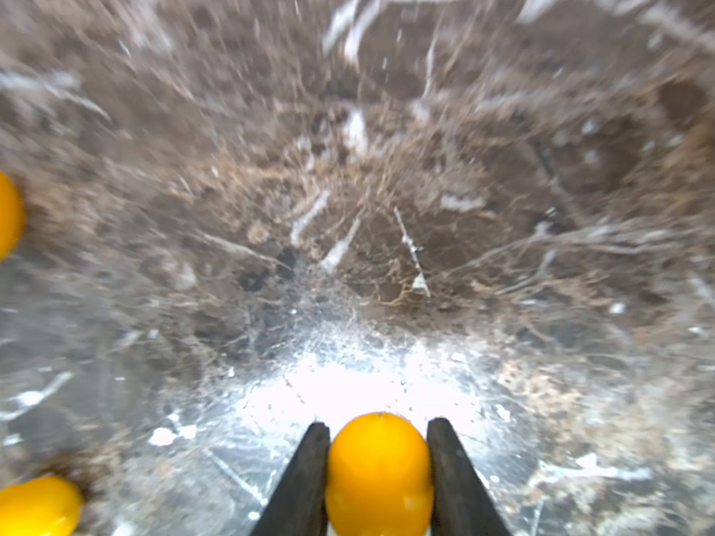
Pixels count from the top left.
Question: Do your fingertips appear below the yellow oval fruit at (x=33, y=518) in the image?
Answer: No.

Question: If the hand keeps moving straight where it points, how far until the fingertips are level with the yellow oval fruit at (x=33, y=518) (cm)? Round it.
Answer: Approx. 2cm.

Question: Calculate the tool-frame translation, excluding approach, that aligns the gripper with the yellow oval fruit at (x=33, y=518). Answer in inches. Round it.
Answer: Left by 6in / down by 3in.

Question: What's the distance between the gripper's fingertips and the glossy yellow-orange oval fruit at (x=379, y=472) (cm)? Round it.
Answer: Approx. 2cm.

